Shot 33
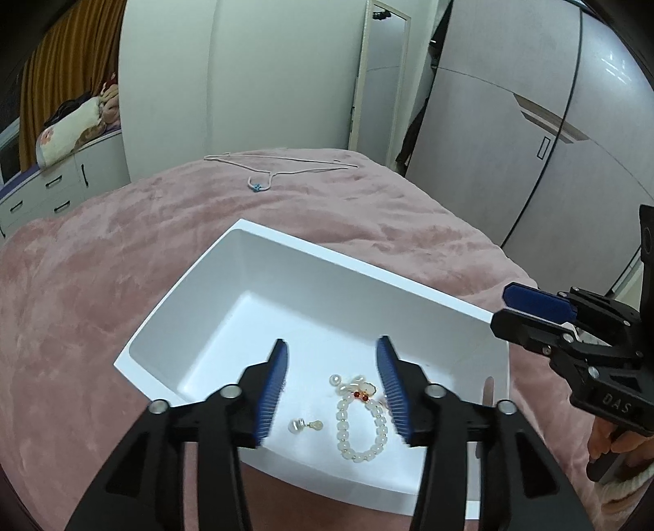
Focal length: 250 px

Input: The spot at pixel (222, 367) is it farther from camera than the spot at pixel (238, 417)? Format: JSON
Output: {"answer": true}
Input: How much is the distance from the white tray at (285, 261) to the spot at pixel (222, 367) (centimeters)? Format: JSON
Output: {"answer_cm": 13.0}
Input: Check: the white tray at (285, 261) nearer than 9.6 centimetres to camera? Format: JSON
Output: {"answer": false}
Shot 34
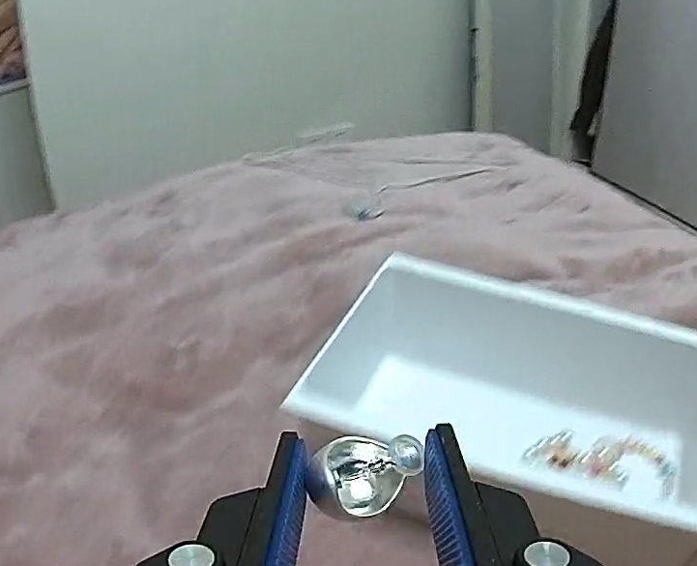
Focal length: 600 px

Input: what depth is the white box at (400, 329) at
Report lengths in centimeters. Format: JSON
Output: {"answer_cm": 51.9}
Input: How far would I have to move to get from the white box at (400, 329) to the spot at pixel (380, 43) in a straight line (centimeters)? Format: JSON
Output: {"answer_cm": 120.2}
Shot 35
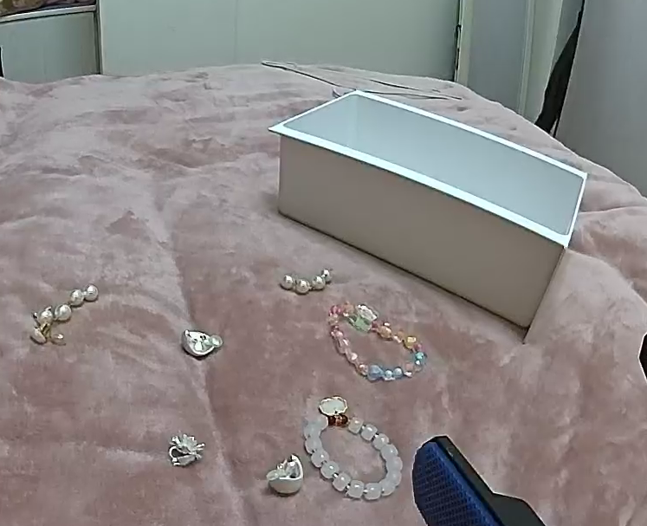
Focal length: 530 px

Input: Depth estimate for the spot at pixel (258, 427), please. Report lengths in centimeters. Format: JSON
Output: {"answer_cm": 32.0}
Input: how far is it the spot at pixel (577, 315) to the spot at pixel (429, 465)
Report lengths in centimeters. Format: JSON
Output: {"answer_cm": 42.4}
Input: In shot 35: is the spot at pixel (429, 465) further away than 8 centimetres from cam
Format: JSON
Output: {"answer": true}
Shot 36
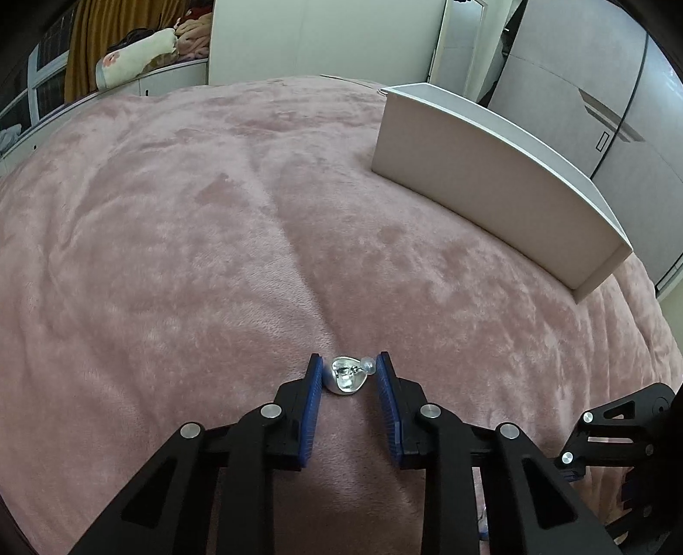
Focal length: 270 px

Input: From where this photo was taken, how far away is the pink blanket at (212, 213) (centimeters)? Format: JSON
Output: {"answer_cm": 15.9}
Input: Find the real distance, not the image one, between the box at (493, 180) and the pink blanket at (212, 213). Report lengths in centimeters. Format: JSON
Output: {"answer_cm": 23.4}
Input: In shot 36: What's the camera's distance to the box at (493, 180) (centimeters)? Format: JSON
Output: {"answer_cm": 20.5}
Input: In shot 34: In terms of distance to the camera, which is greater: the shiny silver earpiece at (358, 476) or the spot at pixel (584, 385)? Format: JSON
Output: {"answer": "spot at pixel (584, 385)"}
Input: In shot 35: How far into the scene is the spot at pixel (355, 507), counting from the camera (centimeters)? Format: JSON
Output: {"answer_cm": 28.9}
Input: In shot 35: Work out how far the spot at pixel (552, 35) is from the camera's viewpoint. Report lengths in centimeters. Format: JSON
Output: {"answer_cm": 194.4}
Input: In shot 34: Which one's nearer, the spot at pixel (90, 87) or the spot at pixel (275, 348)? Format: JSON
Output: {"answer": "spot at pixel (275, 348)"}
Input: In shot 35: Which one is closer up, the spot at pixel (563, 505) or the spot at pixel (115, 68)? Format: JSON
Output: {"answer": "spot at pixel (563, 505)"}
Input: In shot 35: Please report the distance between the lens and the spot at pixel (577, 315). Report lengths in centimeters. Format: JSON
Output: {"answer_cm": 47.0}
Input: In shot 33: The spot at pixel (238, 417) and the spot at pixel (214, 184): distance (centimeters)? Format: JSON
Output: {"answer_cm": 47.8}
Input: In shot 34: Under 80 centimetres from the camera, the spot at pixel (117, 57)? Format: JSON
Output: {"answer": false}
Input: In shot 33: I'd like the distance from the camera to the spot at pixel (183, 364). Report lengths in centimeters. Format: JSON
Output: {"answer_cm": 21.3}
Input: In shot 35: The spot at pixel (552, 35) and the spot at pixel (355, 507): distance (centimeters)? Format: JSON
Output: {"answer_cm": 220.1}
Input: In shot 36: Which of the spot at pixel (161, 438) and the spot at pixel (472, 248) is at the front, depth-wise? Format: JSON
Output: {"answer": "spot at pixel (161, 438)"}
